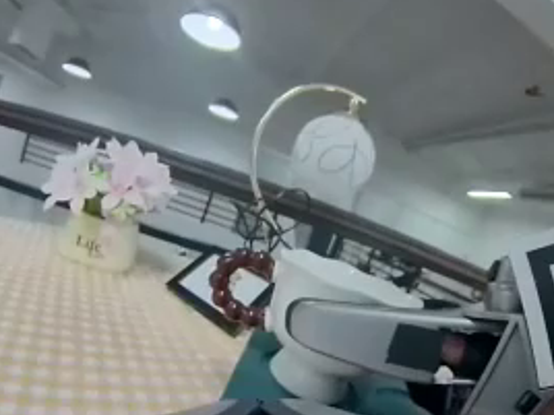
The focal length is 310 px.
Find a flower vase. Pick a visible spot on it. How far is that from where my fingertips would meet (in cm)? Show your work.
Where the fingertips would meet: at (275, 393), depth ~ 11.0 cm
Flower vase: at (104, 244), depth ~ 42.2 cm
Ahead = object depth - fingertip depth = 42.2 - 11.0 = 31.2 cm
Right of the fingertips ~ -22.2 cm
Down from the fingertips ~ -6.1 cm
Straight-line distance = sqrt(ahead**2 + right**2 + down**2) = sqrt(31.2**2 + (-22.2)**2 + (-6.1)**2) = 38.8 cm
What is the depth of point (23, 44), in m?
3.041
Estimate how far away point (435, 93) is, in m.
3.361
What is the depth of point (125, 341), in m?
0.288
